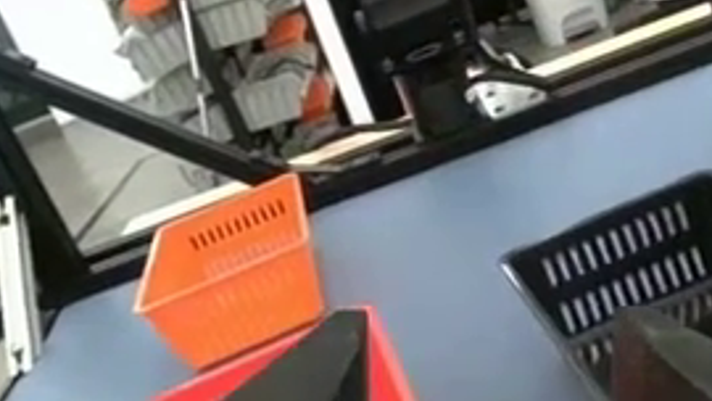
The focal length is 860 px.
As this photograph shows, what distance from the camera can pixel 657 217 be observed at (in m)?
0.40

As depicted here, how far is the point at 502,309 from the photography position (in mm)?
459

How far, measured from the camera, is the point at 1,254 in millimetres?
704

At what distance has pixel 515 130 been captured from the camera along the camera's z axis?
0.69 metres

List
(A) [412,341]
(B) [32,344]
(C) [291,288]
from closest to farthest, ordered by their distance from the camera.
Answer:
(A) [412,341] → (C) [291,288] → (B) [32,344]

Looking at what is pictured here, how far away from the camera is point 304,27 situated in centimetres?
304.0

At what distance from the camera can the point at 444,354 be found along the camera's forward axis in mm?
441

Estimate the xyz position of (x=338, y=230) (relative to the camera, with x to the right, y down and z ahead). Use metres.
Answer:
(-0.012, 0.023, 0.655)

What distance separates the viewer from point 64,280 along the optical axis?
0.75 m

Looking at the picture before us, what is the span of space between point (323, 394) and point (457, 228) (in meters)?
0.50

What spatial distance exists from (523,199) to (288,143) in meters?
2.44

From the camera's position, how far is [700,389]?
0.260 feet

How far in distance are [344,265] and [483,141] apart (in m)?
0.18

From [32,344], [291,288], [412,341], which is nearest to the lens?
[412,341]

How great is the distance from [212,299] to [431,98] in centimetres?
28.0

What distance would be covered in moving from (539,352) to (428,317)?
8.6 centimetres

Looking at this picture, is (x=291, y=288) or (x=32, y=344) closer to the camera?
(x=291, y=288)

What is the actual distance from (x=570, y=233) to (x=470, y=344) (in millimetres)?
86

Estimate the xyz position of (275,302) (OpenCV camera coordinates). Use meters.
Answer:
(-0.049, 0.062, 0.531)

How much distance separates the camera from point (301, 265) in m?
0.53

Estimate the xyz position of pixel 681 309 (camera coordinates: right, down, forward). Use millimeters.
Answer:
(153, 51, 392)

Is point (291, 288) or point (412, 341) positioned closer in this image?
point (412, 341)
